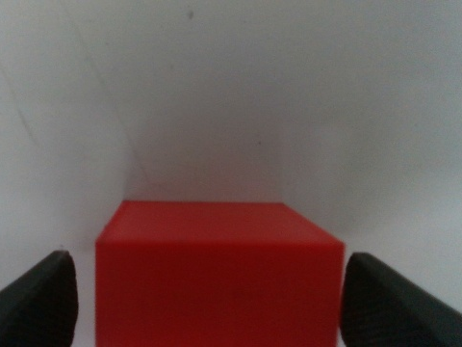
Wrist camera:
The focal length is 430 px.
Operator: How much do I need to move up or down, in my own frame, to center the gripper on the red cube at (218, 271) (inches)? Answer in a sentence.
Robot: In the gripper's frame, the red cube at (218, 271) sits relative to its pointing line, up or down, at 0.7 inches up.
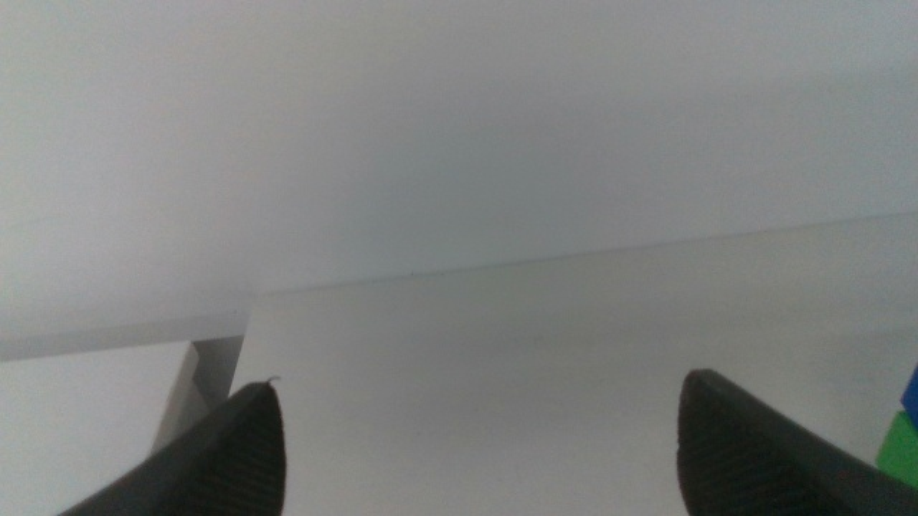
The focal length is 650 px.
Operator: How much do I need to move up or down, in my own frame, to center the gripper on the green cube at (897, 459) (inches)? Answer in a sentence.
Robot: In the gripper's frame, the green cube at (897, 459) sits relative to its pointing line, up or down, at 7.0 inches down.
